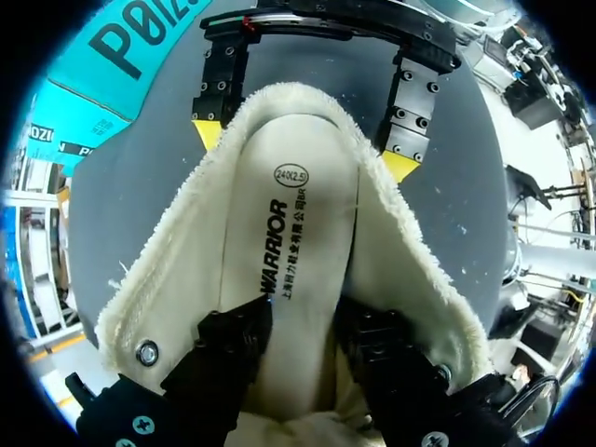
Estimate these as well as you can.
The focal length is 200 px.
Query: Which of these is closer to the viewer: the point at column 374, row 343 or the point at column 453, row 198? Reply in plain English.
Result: In this photo, of the point at column 374, row 343 and the point at column 453, row 198, the one closer to the camera is the point at column 374, row 343.
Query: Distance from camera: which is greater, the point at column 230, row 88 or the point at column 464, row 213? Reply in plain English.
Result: As for the point at column 230, row 88 and the point at column 464, row 213, the farther away is the point at column 464, row 213.
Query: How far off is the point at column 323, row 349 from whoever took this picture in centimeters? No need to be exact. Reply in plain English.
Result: The camera is separated from the point at column 323, row 349 by 9 centimeters.
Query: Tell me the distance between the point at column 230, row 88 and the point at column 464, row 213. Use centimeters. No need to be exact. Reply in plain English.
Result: The point at column 230, row 88 and the point at column 464, row 213 sit about 17 centimeters from each other.
